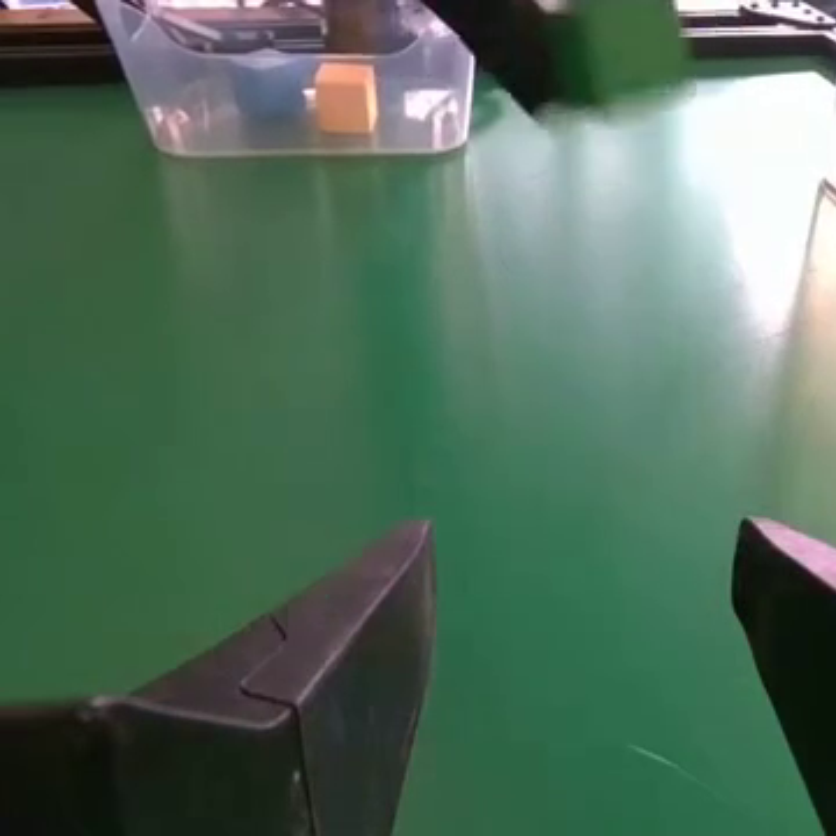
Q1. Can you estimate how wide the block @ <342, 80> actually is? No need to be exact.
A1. The real width of the block @ <342, 80> is roughly 32 mm.

